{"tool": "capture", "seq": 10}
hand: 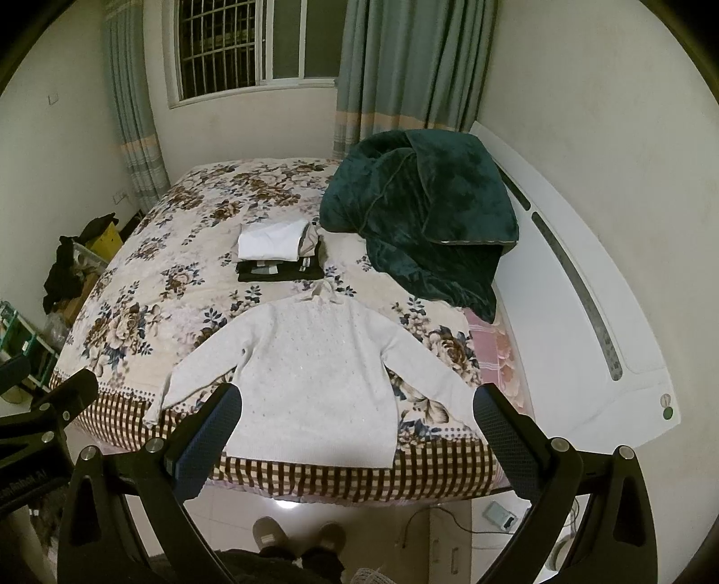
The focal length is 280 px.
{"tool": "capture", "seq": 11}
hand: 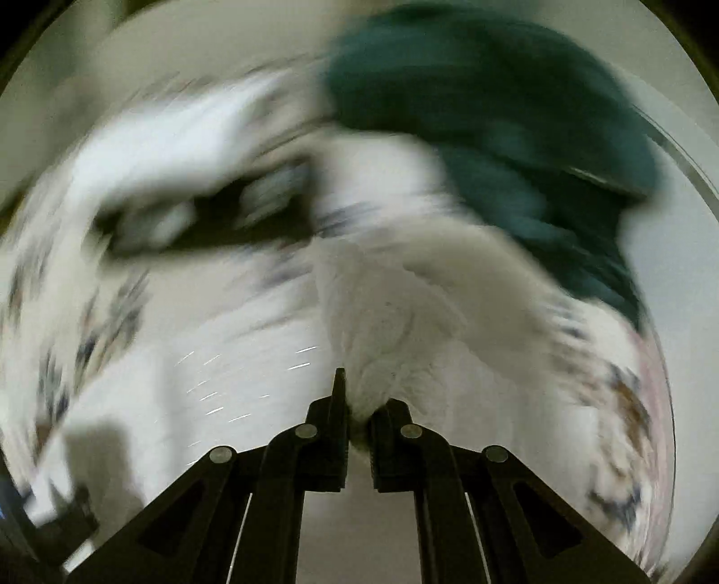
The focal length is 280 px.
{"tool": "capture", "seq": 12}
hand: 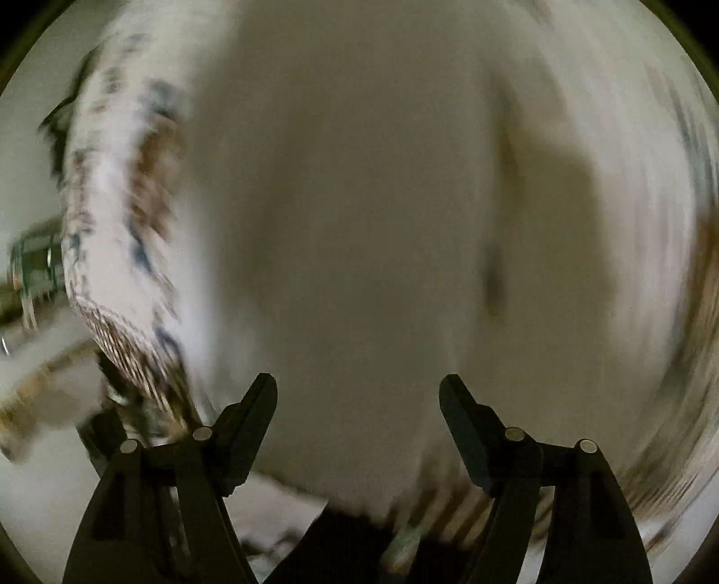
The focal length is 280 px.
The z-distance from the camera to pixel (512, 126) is 14.1 cm.
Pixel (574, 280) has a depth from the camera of 15.5 cm.
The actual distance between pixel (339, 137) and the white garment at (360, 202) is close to 5.6 cm.
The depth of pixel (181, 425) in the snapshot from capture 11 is 17.3 cm.
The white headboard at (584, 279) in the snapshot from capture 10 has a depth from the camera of 48.5 cm.
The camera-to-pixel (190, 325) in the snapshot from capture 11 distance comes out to 21.6 cm.
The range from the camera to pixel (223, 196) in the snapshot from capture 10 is 110.0 cm.
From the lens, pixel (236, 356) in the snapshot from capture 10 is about 63.8 cm away.
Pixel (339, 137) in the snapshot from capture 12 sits 18.2 cm from the camera.
